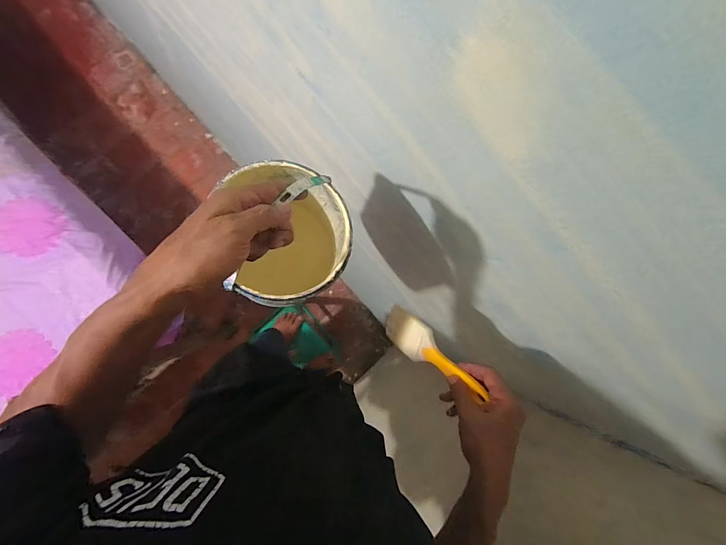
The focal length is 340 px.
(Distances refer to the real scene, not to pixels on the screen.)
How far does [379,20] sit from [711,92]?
272 mm

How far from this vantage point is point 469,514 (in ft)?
1.298

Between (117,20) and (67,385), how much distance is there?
2.230 metres

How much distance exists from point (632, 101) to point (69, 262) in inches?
52.31

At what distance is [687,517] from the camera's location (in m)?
0.411

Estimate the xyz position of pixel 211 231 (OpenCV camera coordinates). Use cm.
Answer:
(-11.2, -3.0, 25.2)

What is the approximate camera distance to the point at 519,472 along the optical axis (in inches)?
24.76

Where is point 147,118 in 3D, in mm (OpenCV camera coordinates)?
(-1134, -811, 1805)

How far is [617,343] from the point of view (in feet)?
1.278

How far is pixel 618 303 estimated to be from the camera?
336 mm

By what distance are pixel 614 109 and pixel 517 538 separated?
0.635 m

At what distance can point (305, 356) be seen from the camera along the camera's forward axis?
53.57 inches

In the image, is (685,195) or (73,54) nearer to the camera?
(685,195)

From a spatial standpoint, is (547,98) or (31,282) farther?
(31,282)

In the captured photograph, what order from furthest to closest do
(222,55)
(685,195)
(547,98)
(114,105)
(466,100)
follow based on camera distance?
1. (114,105)
2. (222,55)
3. (466,100)
4. (547,98)
5. (685,195)

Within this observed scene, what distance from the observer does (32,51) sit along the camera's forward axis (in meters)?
1.888

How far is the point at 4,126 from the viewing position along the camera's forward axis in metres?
1.175

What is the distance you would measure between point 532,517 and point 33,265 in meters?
1.444

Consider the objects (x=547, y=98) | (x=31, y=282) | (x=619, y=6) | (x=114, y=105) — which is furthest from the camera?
(x=114, y=105)

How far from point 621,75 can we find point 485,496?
0.400 metres

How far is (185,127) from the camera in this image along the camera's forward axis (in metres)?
1.805

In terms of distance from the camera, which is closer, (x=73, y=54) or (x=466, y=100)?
(x=466, y=100)

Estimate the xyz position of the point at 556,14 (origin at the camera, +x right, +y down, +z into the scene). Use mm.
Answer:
(118, -157, 209)
